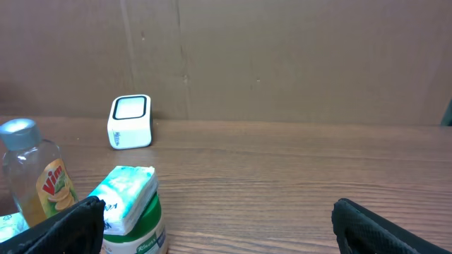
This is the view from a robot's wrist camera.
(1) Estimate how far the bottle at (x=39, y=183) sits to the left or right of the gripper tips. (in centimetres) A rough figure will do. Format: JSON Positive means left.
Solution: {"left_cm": 21}
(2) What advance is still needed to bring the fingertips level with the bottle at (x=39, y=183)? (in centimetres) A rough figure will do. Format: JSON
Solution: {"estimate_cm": 13}
